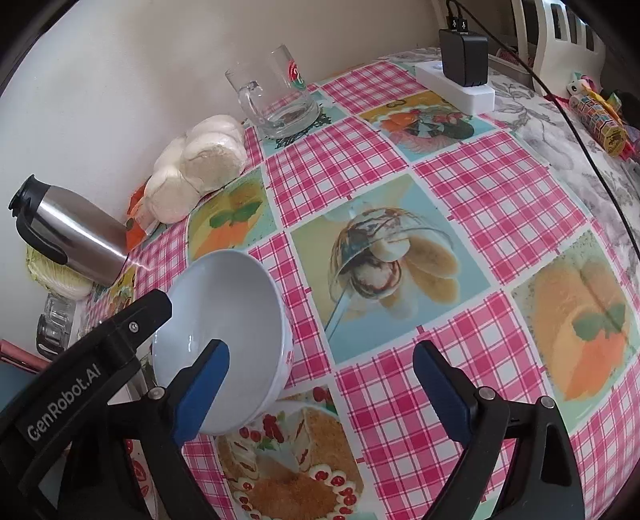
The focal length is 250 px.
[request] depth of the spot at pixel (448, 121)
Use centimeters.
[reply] 19.5 cm
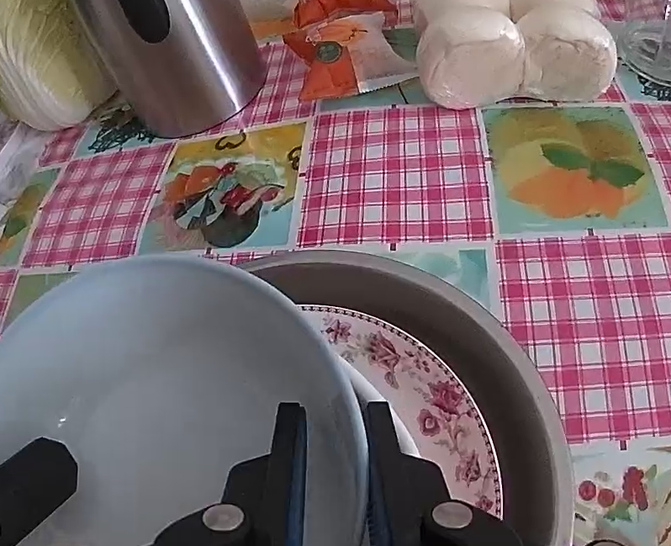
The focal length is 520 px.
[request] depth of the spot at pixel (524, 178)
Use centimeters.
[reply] 31.7 cm
